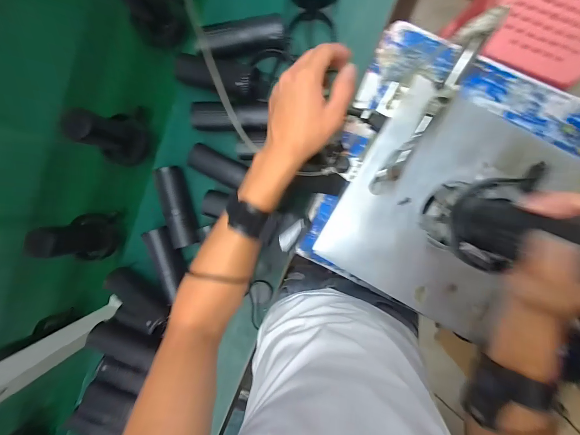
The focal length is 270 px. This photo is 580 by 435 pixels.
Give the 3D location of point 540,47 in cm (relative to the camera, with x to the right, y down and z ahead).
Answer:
(67.2, -45.6, 73.4)

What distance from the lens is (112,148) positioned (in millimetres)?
516

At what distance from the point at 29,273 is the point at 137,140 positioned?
1.561ft

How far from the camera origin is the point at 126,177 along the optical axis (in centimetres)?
59.6

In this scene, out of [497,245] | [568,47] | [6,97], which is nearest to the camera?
[497,245]

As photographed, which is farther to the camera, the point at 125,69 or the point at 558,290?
the point at 125,69

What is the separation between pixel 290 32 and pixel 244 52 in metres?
0.097

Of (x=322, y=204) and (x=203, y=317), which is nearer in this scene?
(x=203, y=317)

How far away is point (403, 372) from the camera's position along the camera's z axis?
0.343 metres

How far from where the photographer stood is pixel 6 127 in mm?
841

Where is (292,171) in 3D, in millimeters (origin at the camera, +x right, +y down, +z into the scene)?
(2, -48, 288)

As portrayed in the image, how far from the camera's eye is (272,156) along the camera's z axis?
28.6cm

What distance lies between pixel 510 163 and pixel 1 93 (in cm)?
126.0

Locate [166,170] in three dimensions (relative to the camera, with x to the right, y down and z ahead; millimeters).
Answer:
(-247, -95, 550)

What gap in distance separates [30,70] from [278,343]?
117.4cm

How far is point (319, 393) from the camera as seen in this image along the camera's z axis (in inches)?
10.91

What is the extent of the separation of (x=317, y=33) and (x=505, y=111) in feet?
1.304

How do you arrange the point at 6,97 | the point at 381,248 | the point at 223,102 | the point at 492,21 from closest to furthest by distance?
the point at 492,21, the point at 381,248, the point at 223,102, the point at 6,97

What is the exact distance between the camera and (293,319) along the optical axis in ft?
1.481

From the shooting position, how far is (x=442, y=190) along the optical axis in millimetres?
408

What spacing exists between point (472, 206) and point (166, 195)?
516 mm

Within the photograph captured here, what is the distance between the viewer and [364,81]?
1.768 feet

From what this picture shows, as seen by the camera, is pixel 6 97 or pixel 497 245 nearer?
pixel 497 245
